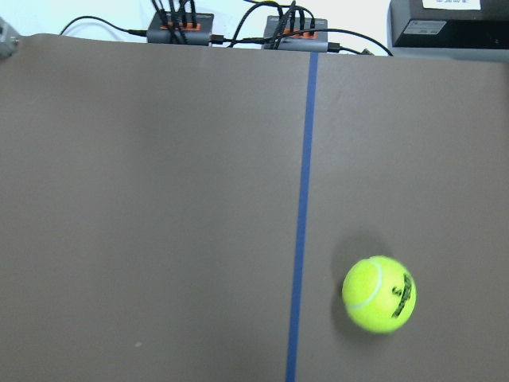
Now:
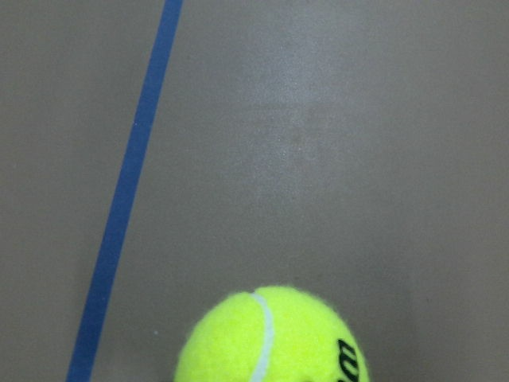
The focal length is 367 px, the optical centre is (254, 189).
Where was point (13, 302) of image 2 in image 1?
[264, 270]
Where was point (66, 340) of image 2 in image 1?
[288, 283]
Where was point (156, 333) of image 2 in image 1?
[324, 278]
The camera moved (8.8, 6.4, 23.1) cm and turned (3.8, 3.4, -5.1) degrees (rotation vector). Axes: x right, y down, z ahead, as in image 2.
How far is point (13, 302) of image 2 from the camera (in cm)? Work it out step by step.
In image 1: (264, 270)
Lens distortion: small
Corrected for the turn = (264, 270) rotated by (-3.8, -3.4, 5.1) degrees = (234, 296)
Shift in x = 234 - 13 = 221 px
Pixels from centre = 234 - 254 = -20 px
Depth = (focal length · move right - pixels from centre · move ahead) / shift = (367 · 8.8 - (-20) · 23.1) / 221 = (3229.6 - (-462)) / 221 = 3691.6 / 221 = 16.7 cm
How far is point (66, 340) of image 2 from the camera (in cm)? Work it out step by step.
In image 1: (288, 283)
Lens distortion: small
Corrected for the turn = (288, 283) rotated by (-3.8, -3.4, 5.1) degrees = (257, 311)
Shift in x = 257 - 66 = 191 px
Pixels from centre = 257 - 254 = 3 px
Depth = (focal length · move right - pixels from centre · move ahead) / shift = (367 · 8.8 - 3 · 23.1) / 191 = (3229.6 - 69.3) / 191 = 3160.3 / 191 = 16.5 cm
